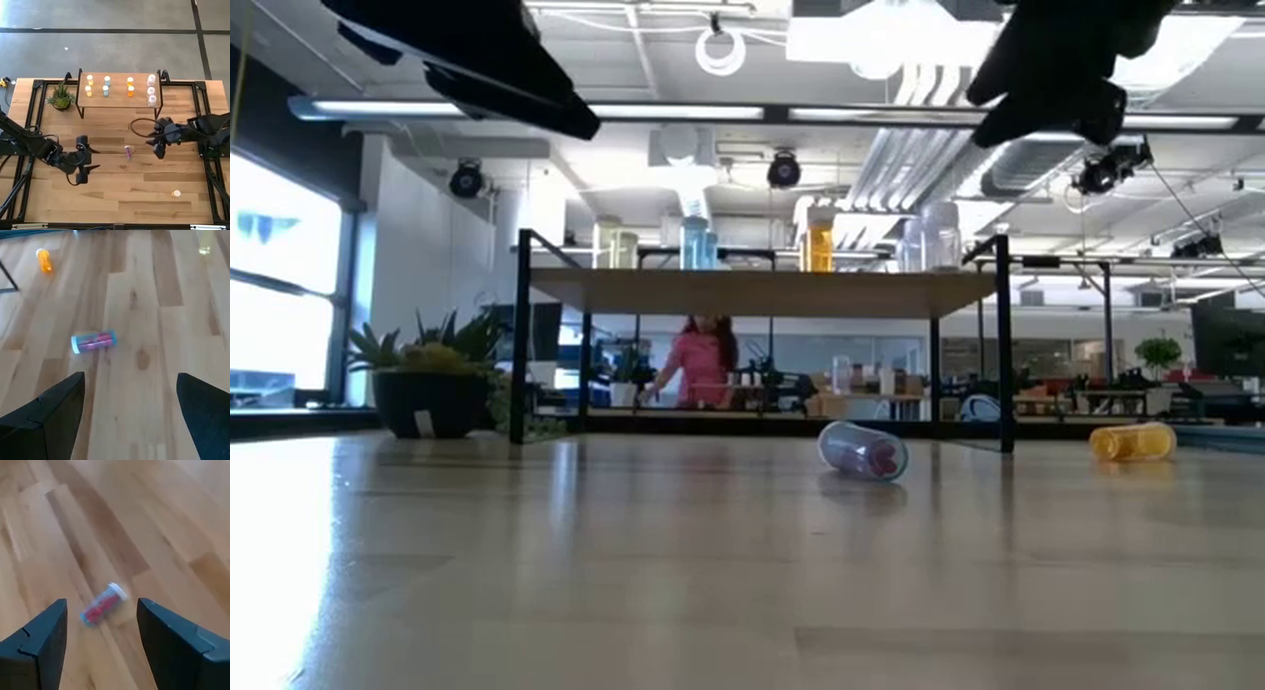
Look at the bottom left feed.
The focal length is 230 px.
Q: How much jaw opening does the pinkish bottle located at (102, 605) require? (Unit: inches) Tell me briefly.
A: About 1.1 inches.
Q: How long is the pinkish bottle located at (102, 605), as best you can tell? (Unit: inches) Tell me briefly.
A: 2.5 inches, roughly.
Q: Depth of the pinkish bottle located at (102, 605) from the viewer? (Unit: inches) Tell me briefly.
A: 11.6 inches.
